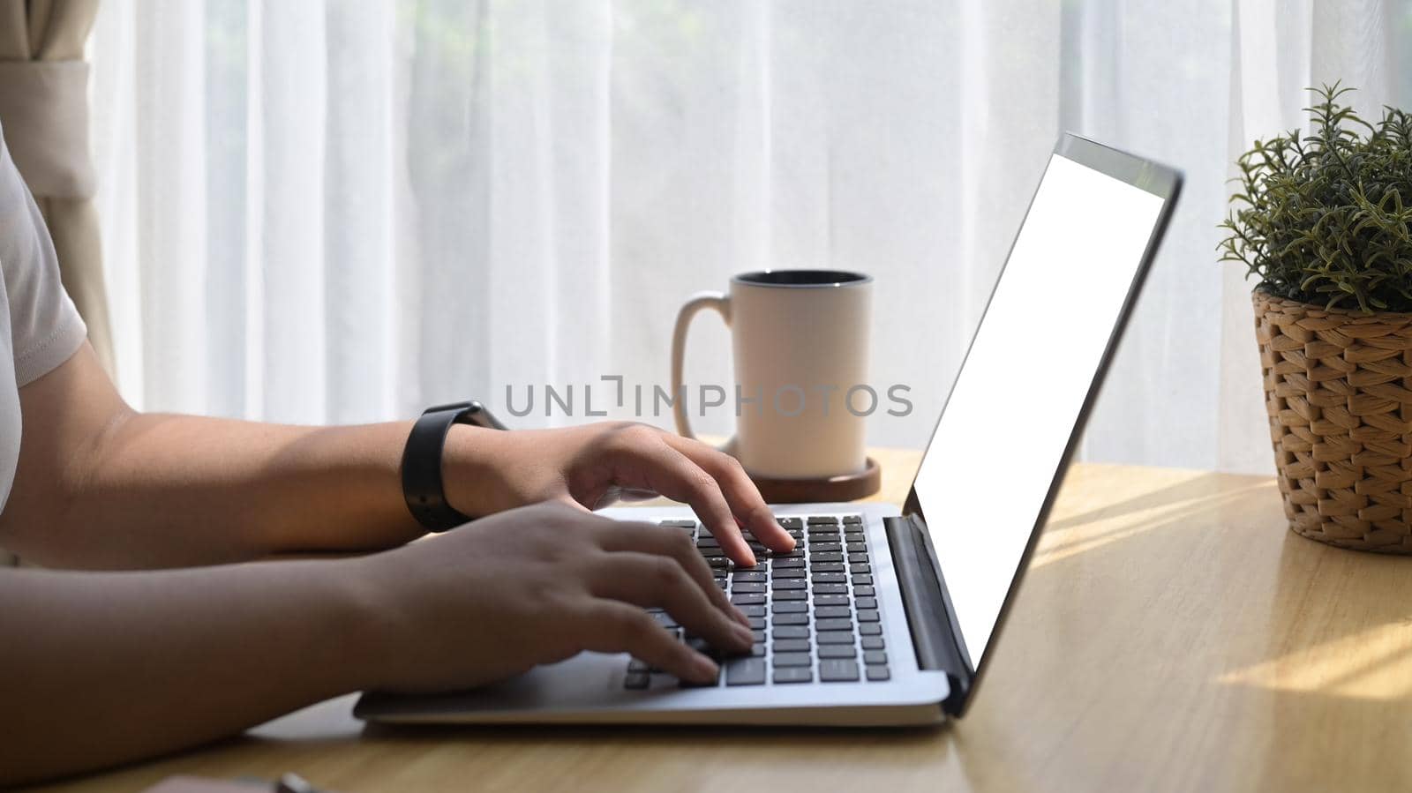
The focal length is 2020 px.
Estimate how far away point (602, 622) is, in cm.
75.4
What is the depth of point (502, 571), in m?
0.77
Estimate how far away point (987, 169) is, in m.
1.36
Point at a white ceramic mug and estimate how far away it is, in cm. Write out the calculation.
Pixel: (791, 370)
Edge pixels: (780, 270), (802, 477)
Size in pixels = √((802 − 780)² + (477 − 270)²) = 208 px
Physical size ≈ 11.1 cm
Depth = focal length × physical size / size in pixels = 2020 × 11.1 / 208 = 107.8 cm
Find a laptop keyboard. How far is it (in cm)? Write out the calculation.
Pixel: (792, 609)
Edge pixels: (628, 665), (872, 586)
Size in pixels = √((872 − 628)² + (665 − 586)²) = 256 px
Physical size ≈ 10.5 cm
Depth = focal length × physical size / size in pixels = 2020 × 10.5 / 256 = 82.9 cm
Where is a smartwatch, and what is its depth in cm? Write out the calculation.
Pixel: (431, 460)
Edge pixels: (420, 522), (454, 402)
Size in pixels = √((454 − 420)² + (522 − 402)²) = 125 px
Physical size ≈ 6.0 cm
Depth = focal length × physical size / size in pixels = 2020 × 6.0 / 125 = 97.0 cm
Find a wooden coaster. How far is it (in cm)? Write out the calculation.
Pixel: (822, 487)
Edge pixels: (760, 493), (882, 482)
Size in pixels = √((882 − 760)² + (493 − 482)²) = 122 px
Physical size ≈ 6.5 cm
Depth = focal length × physical size / size in pixels = 2020 × 6.5 / 122 = 107.6 cm
